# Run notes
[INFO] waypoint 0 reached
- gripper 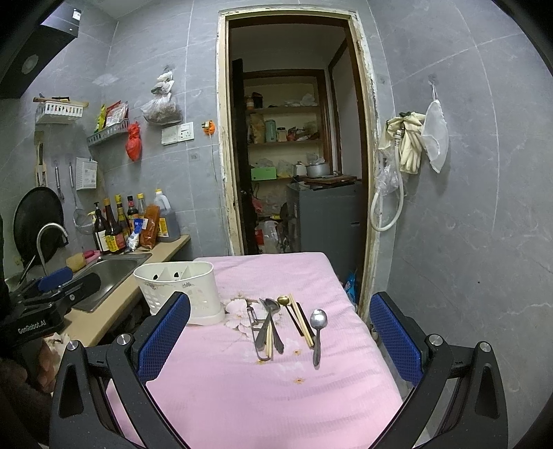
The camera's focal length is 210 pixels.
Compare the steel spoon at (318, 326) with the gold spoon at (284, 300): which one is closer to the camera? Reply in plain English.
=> The steel spoon is nearer the lens.
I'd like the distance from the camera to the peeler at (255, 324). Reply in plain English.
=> Depth: 0.409m.
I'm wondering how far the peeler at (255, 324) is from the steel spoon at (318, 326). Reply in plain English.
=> Roughly 0.127m.
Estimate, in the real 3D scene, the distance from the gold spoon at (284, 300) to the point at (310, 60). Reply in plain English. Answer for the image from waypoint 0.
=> Around 2.335m.
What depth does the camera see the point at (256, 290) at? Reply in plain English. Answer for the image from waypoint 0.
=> The depth is 0.539m.
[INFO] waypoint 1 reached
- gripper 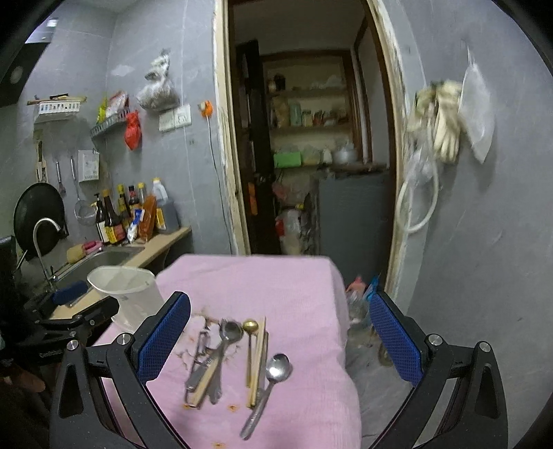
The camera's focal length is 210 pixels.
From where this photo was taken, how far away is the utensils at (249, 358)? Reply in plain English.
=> The utensils at (249, 358) sits about 0.292m away.
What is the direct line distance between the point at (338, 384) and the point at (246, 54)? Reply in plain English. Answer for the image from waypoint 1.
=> Close to 1.969m.
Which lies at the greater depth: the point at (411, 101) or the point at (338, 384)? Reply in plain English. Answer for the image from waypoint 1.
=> The point at (411, 101) is more distant.
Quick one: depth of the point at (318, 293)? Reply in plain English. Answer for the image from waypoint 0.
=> That's 0.513m.
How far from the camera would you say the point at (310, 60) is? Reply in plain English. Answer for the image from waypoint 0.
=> Depth: 1.676m.
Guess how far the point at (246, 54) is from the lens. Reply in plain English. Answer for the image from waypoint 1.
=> 1.248m from the camera.
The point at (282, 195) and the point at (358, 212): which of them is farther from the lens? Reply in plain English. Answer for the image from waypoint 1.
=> The point at (282, 195) lies farther out.
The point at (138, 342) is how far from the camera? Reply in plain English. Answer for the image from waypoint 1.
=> Approximately 0.062m.
